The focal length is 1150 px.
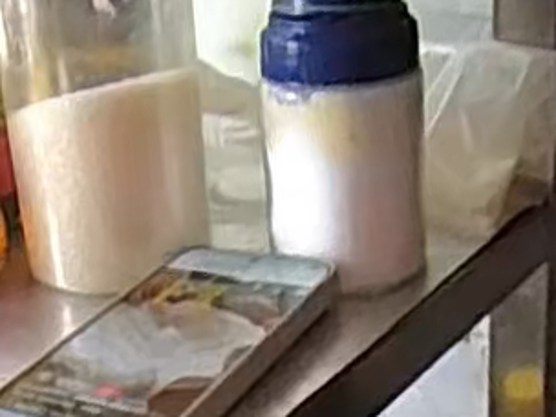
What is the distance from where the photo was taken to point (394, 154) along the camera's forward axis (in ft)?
1.517

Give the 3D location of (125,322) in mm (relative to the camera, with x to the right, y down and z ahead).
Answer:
(-57, 43, 426)

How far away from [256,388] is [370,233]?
97mm

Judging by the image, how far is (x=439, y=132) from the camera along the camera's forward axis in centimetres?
53.4

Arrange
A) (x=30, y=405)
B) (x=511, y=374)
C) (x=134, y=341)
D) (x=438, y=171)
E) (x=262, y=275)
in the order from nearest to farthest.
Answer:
(x=30, y=405) < (x=134, y=341) < (x=262, y=275) < (x=438, y=171) < (x=511, y=374)

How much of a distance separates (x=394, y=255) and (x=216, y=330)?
9.3 cm

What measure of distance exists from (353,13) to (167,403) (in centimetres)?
17.2

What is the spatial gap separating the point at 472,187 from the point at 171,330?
16.9 centimetres

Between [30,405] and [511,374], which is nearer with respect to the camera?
[30,405]

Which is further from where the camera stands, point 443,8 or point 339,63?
point 443,8

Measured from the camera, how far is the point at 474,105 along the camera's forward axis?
0.527 m

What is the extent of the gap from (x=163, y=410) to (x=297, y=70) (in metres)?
0.153

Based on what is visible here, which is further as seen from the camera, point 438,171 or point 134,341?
point 438,171

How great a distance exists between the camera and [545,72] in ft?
1.684

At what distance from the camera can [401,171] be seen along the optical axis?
467 millimetres

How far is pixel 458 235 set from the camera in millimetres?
509

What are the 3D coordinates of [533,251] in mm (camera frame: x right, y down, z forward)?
(117, 20, 550)

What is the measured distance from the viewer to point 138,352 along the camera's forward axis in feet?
1.322

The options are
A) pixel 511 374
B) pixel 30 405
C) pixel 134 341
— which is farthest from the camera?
pixel 511 374

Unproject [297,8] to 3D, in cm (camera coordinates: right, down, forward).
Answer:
(0.7, -7.7, 44.8)

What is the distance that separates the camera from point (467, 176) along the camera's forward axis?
0.522m

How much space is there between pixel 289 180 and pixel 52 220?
0.101 meters

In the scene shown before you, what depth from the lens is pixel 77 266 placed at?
0.479 m
